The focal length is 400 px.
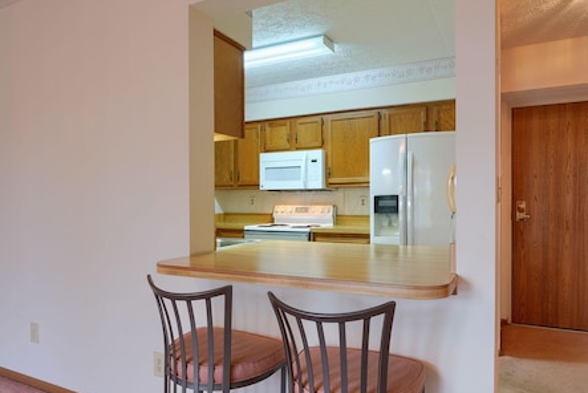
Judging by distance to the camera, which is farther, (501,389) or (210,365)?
(501,389)

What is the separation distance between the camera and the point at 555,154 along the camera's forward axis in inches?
131

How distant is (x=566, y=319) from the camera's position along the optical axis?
331 centimetres

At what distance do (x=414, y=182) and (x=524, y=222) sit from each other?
1.16m

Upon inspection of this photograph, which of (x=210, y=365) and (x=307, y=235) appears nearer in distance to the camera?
(x=210, y=365)

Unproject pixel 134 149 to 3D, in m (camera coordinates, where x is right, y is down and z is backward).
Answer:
(-0.80, -0.24, -2.09)

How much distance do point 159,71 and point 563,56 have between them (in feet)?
9.64

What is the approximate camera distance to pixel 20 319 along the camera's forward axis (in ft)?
8.57

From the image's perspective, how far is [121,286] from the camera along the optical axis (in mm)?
2154

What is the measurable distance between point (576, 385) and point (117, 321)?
2.76 metres

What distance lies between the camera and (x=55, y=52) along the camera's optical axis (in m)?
2.41

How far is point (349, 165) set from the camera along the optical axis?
13.2 ft

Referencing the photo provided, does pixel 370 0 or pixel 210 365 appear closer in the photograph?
pixel 210 365

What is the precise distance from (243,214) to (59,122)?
9.35ft

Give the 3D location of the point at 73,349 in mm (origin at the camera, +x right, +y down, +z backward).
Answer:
(-1254, 880, -2360)

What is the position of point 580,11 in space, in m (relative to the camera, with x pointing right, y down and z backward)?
(1.89, -1.22, -2.51)

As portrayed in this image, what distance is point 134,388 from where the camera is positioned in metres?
2.13

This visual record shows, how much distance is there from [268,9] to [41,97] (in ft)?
4.86

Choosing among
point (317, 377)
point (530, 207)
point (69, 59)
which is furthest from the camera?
point (530, 207)

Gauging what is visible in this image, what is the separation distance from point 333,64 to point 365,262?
8.96 ft

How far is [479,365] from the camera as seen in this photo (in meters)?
1.32

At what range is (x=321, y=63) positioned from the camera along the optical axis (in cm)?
378

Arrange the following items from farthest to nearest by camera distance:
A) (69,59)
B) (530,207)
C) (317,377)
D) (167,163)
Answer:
(530,207) > (69,59) > (167,163) > (317,377)
